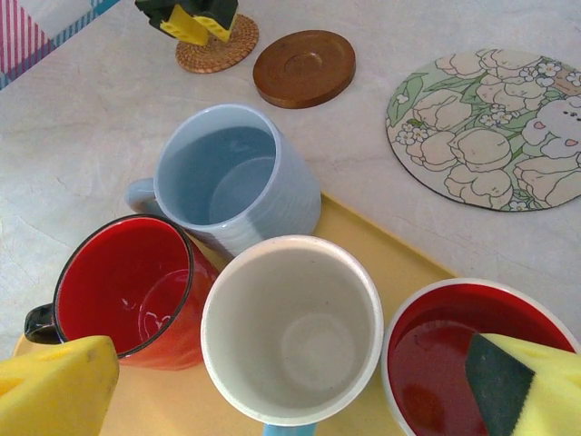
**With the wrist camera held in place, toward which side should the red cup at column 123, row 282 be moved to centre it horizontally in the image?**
right

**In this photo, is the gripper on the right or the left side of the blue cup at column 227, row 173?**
right

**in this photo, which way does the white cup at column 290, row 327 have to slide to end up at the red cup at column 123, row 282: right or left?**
left

